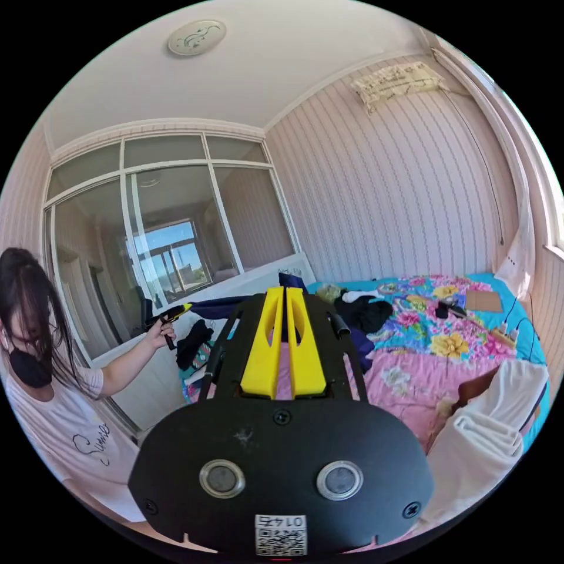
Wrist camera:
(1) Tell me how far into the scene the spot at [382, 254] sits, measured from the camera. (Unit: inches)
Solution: About 70 in.
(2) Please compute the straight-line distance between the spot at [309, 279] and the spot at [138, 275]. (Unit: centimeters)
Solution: Roughly 217 cm in a straight line.
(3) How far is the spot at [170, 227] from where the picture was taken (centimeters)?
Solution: 151 cm or so.
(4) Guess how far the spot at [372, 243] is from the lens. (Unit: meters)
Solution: Its depth is about 1.81 m.
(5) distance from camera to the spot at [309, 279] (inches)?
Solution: Estimated at 97 in.
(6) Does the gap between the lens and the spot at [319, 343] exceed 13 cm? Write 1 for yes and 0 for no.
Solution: 0
